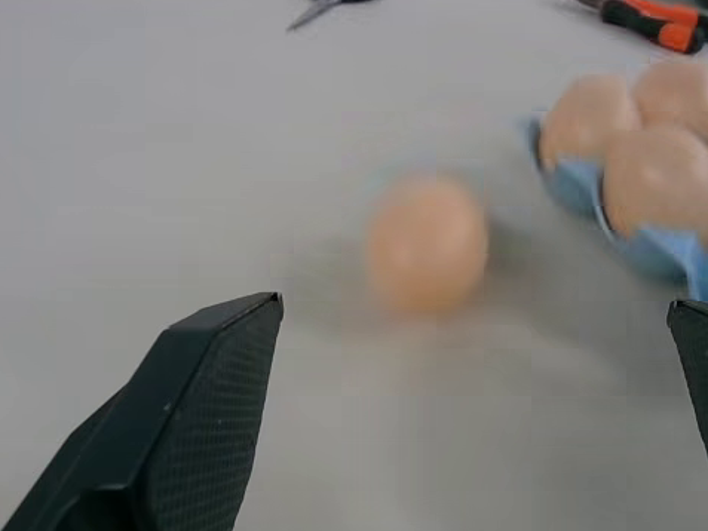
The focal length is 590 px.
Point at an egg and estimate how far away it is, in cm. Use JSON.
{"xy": [429, 242], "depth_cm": 17.3}
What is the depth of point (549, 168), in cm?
24.2
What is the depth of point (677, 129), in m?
0.205
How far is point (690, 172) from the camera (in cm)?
19.1
